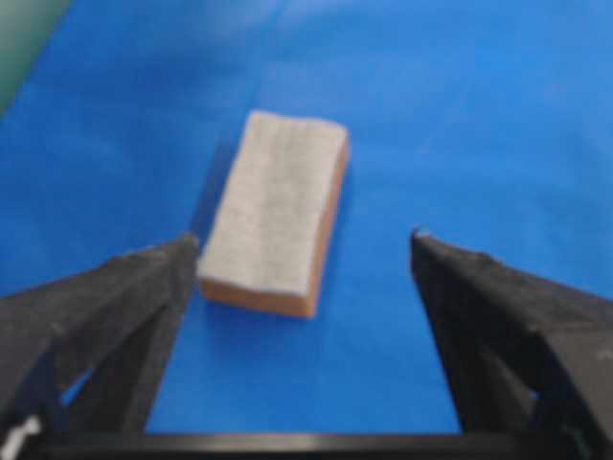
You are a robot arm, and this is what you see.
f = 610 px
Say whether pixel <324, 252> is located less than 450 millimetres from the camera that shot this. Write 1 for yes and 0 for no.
1
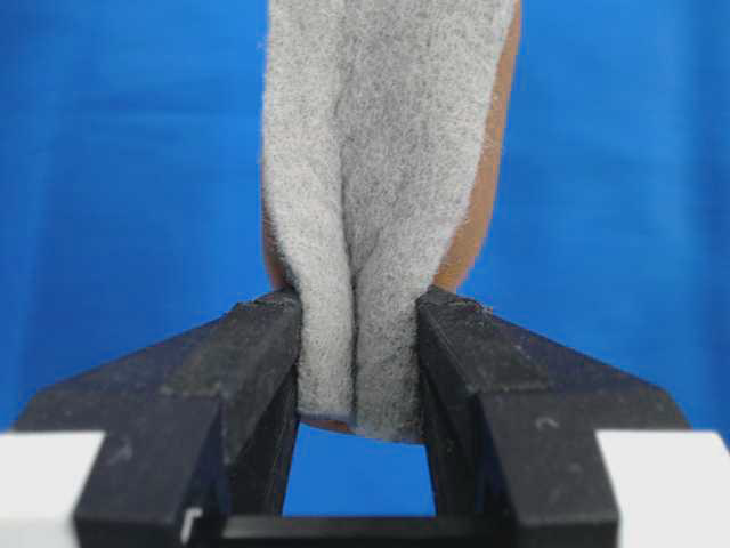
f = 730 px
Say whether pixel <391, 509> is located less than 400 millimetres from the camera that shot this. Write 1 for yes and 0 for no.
1
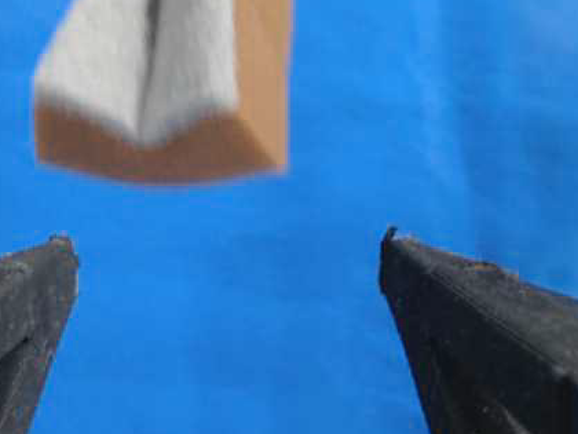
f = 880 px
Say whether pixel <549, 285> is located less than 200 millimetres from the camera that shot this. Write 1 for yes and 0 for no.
0
